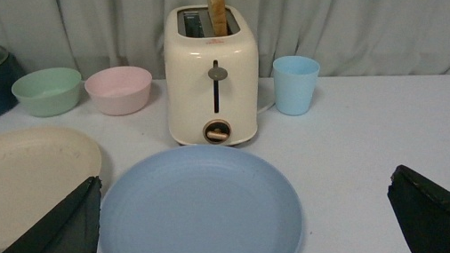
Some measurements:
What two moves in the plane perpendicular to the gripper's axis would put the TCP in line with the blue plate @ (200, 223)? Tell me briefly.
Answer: It's 1.1 cm left and 25.7 cm down.
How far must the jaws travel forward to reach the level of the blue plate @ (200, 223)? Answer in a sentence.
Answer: Measured along the approach axis, the fingertips are short of the blue plate @ (200, 223) by 20.4 cm.
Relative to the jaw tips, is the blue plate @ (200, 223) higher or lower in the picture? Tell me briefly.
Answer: In the picture, the blue plate @ (200, 223) appears lower than the jaw tips.
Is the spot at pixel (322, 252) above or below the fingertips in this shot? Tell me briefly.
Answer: The spot at pixel (322, 252) appears below the fingertips in the shot.
